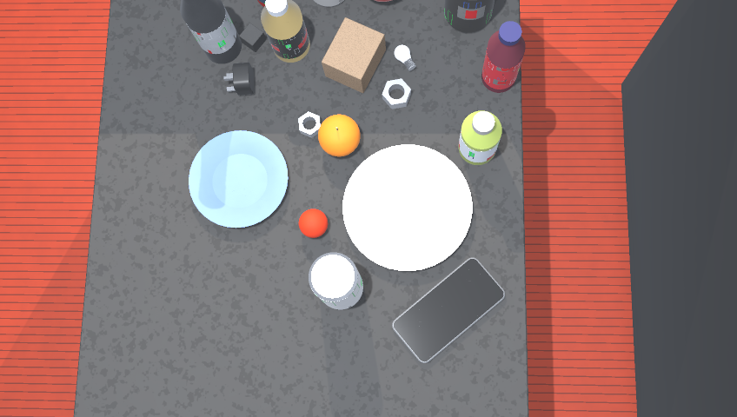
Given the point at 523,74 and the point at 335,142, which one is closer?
the point at 335,142

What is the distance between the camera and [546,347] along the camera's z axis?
1.838 metres

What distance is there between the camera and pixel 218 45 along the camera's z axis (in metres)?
1.247

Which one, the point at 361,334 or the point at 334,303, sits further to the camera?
the point at 361,334

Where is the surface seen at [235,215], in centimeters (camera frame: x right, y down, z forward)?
(-19.9, 1.1, 124.9)

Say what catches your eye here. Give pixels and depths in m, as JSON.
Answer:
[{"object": "bottle", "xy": [480, 137], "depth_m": 1.158}, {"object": "nut", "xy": [393, 86], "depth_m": 1.276}, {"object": "bulb", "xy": [404, 56], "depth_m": 1.277}, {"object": "cube", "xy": [252, 37], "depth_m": 1.290}]

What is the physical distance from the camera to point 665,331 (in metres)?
1.596

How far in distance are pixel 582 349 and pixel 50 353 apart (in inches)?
46.78

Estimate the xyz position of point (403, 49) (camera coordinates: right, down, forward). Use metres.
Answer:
(0.054, -0.241, 1.275)

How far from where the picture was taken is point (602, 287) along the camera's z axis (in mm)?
1858

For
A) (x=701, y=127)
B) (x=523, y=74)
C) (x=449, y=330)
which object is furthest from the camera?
(x=523, y=74)

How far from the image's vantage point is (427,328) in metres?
1.201

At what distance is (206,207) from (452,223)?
1.202ft

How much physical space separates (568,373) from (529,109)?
607mm

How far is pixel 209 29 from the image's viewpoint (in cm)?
119.3

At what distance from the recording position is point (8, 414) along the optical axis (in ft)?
6.145

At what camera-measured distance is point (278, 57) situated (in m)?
1.307

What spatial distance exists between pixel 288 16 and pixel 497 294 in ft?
1.633
